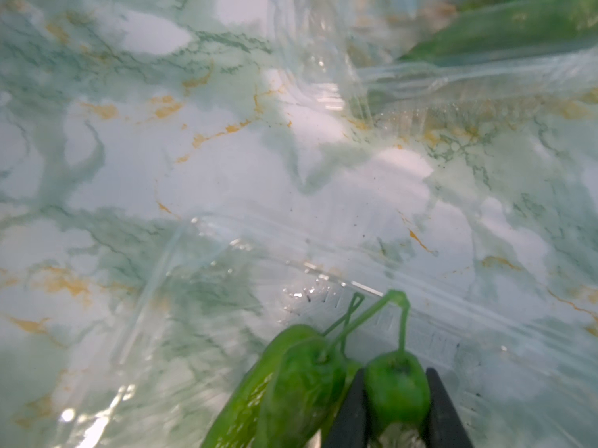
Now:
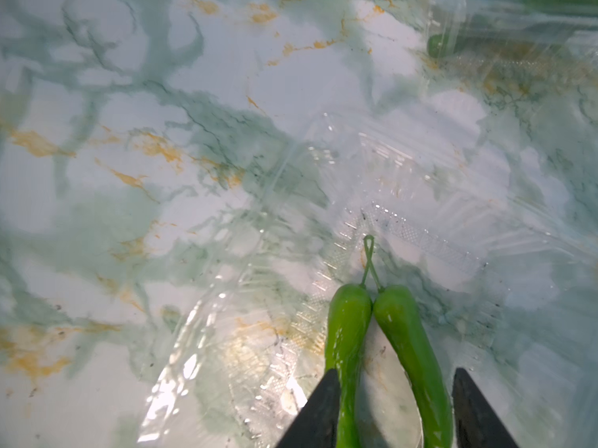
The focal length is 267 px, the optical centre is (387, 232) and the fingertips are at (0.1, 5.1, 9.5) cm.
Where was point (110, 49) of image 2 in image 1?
[2, 178]
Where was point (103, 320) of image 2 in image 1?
out of view
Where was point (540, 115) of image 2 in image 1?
[496, 158]
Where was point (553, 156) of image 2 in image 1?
[520, 203]
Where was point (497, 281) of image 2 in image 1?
[475, 365]
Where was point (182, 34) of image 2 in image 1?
[80, 146]
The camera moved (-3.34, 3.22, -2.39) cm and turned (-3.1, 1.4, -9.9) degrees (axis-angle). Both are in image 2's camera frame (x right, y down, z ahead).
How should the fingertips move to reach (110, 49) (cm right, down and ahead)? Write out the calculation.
Same point in image 1: (2, 178)
Lens distortion: small
Corrected for the turn = (2, 178) rotated by (3.1, -1.4, 9.9) degrees = (-9, 90)
Disparity in x = -9 - 110 = -119 px
Pixels from centre = -9 - 387 = -396 px
Depth = (focal length * move right - pixels from centre * move ahead) / disparity = (267 * (-3.34) - (-396) * (-2.39)) / (-119) = (-891.78 - 946.44) / (-119) = -1838.22 / (-119) = 15.4 cm
Right of the camera: about -16.1 cm
Down from the camera: about -9.8 cm
Offset = (right, down, depth) - fingertips = (-16.1, -9.8, 15.4) - (0.1, 5.1, 9.5) = (-16.2, -14.9, 5.9) cm
Between the fingers? no
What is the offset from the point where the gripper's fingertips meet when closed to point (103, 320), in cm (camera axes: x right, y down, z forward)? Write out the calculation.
Same point in image 1: out of view, so can't triangulate
Estimated depth: about 14.2 cm
Right of the camera: about -15.2 cm
Down from the camera: about 4.4 cm
Offset = (right, down, depth) - fingertips = (-15.2, 4.4, 14.2) - (0.1, 5.1, 9.5) = (-15.3, -0.7, 4.7) cm
Between the fingers? no
